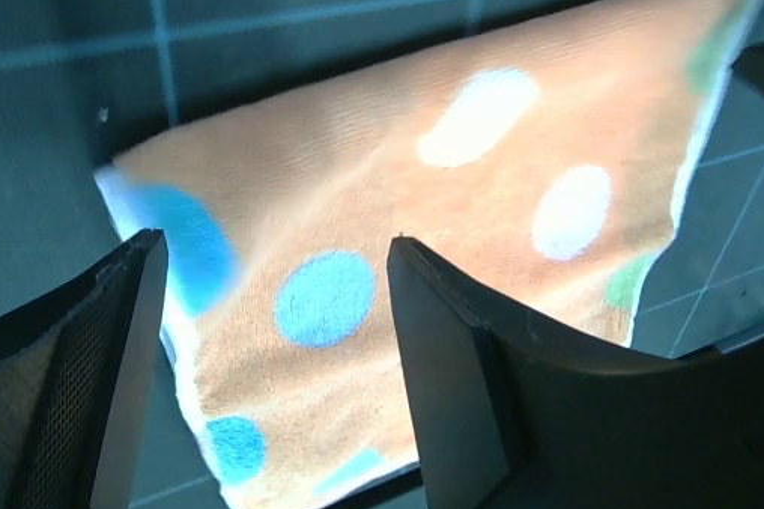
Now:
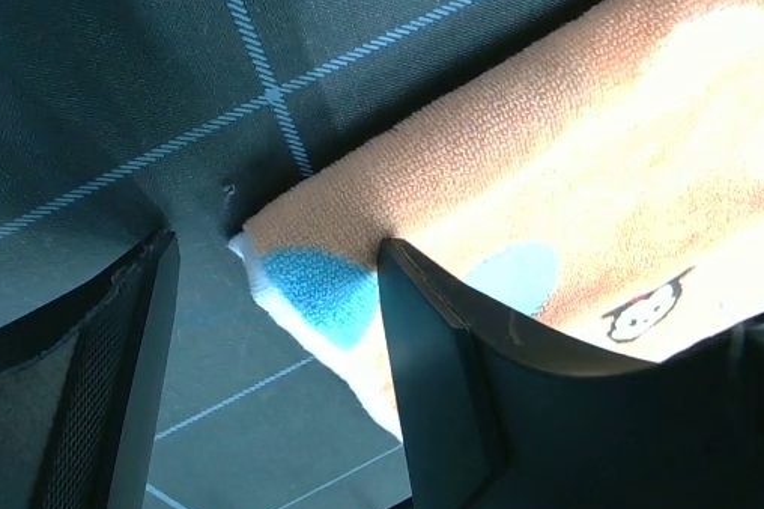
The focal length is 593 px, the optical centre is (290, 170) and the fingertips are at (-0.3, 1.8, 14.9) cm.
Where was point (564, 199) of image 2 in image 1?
[384, 220]
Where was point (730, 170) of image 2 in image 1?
[517, 238]
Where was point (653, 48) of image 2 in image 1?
[459, 89]
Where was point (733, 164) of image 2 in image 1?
[519, 233]
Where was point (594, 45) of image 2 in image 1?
[417, 74]
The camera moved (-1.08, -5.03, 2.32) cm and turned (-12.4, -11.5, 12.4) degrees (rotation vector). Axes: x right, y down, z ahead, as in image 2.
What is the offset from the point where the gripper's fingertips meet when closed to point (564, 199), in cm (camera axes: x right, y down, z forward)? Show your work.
In image 1: (384, 220)
Lens distortion: small
Without the rotation = (384, 220) rotated by (12.4, 11.5, -12.4) degrees = (508, 54)
Disparity in y = 54 - 199 = -145 px
Pixels from centre = 54 - 170 = -116 px
Depth = (focal length × move down - pixels from centre × move ahead) / disparity = (593 × (-5.03) - (-116) × 2.32) / (-145) = (-2982.79 - (-269.12)) / (-145) = -2713.67 / (-145) = 18.7 cm
Right of the camera = (x - centre x) × depth / focal length = (564 - 290) × 18.7 / 593 = 8.6 cm
Down from the camera = (y - centre y) × depth / focal length = (199 - 170) × 18.7 / 593 = 0.9 cm
Offset = (right, down, depth) - fingertips = (8.6, 0.9, 18.7) - (-0.3, 1.8, 14.9) = (8.9, -0.9, 3.8) cm
Between the fingers? no
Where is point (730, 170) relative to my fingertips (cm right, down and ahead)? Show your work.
In image 1: (517, 238)
Lens distortion: small
Without the rotation = (517, 238) rotated by (12.4, 11.5, -12.4) degrees = (665, 40)
Disparity in y = 40 - 170 = -130 px
Pixels from centre = 40 - 170 = -130 px
Depth = (focal length × move down - pixels from centre × move ahead) / disparity = (593 × (-5.03) - (-130) × 2.32) / (-130) = (-2982.79 - (-301.6)) / (-130) = -2681.19 / (-130) = 20.6 cm
Right of the camera ≈ 15.5 cm
Down from the camera ≈ 0.0 cm
Offset = (right, down, depth) - fingertips = (15.5, 0.0, 20.6) - (-0.3, 1.8, 14.9) = (15.8, -1.8, 5.7) cm
Between the fingers? no
